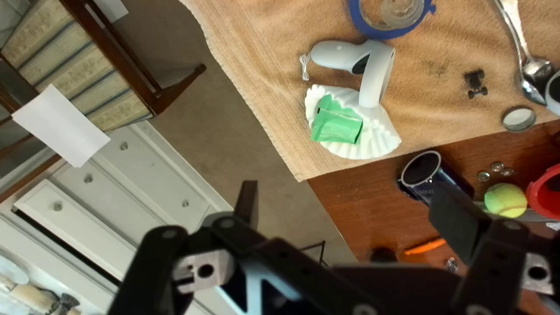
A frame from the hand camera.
Question: Let me know the depth of pixel (341, 298). I need it in inches.
Answer: 2.9 inches.

Question: Between pixel (281, 18) and pixel (10, 35), how much farther out is the latter? I need it in inches.
Answer: 23.0 inches.

Question: Which lies at the greater depth: pixel (279, 116) or pixel (222, 92)?
Answer: Pixel (222, 92).

Question: How far does pixel (517, 115) lie from the point of view of this shot? I need it in inches.
Answer: 19.7 inches.

Question: Pixel (484, 241) is how far from the camera? I need it in inches.
Answer: 3.9 inches.

